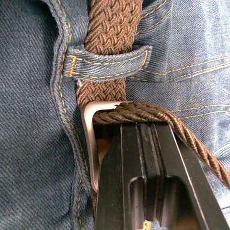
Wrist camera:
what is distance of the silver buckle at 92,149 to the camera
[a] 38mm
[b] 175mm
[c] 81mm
c
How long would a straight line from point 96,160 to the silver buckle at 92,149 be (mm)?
5mm
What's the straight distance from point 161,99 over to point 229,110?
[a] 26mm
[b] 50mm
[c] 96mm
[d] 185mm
c
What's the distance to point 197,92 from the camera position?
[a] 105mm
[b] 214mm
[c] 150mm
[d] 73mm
c
